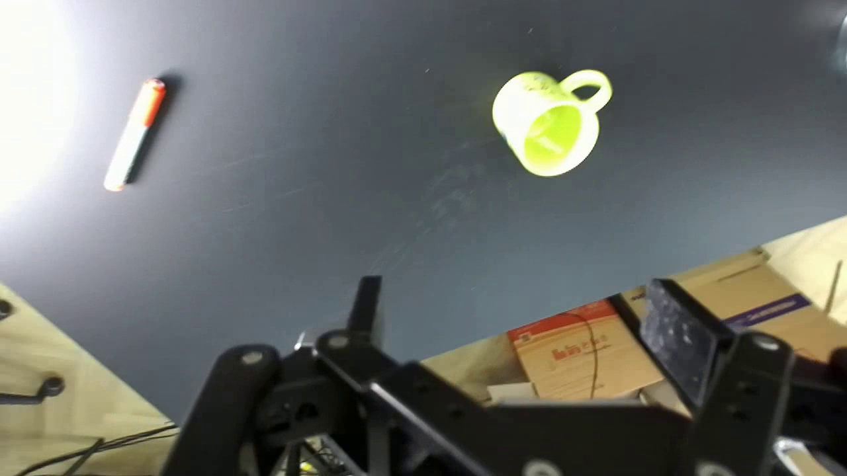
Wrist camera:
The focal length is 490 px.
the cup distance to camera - 0.556 m
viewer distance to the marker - 0.489 m
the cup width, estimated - 0.114 m
